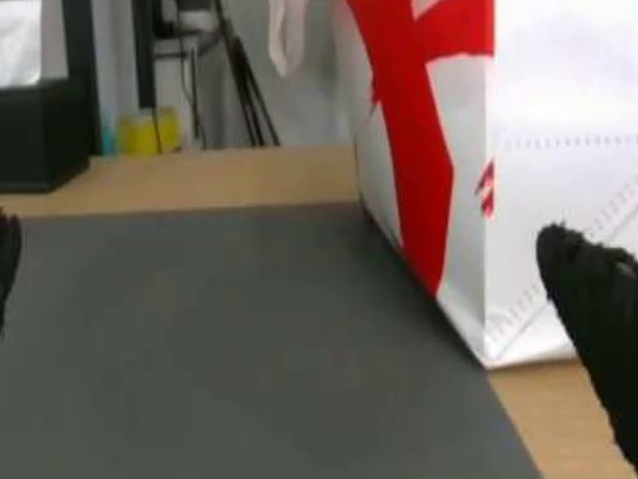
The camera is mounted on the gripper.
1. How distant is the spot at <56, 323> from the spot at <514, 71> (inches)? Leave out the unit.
12.9
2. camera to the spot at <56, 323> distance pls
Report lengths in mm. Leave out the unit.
434
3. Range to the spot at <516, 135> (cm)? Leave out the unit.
34.9
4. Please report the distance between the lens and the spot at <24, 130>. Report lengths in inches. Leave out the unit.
27.5
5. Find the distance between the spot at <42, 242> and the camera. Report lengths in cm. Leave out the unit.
57.8
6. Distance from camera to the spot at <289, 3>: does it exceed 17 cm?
Yes
